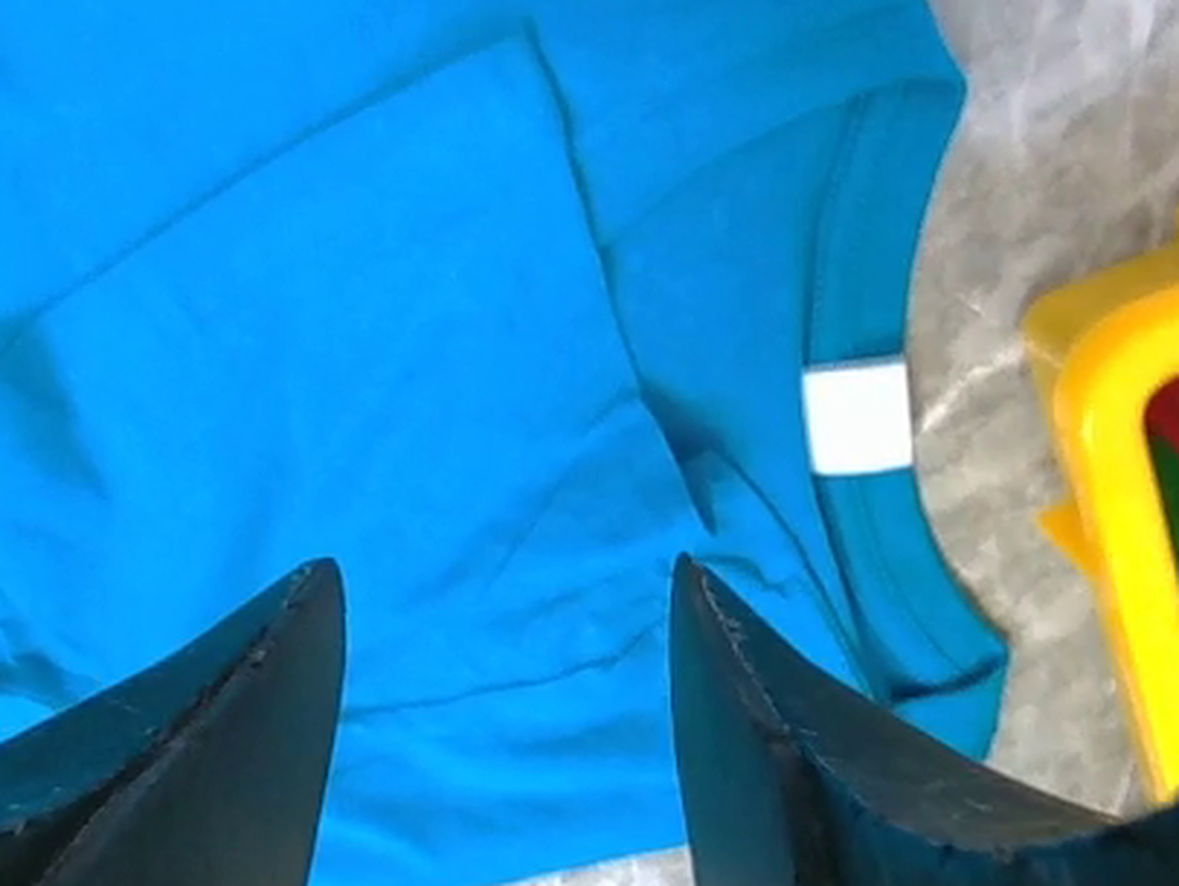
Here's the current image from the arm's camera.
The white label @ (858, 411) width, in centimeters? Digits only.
2.3

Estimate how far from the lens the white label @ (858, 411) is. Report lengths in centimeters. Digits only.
26.0

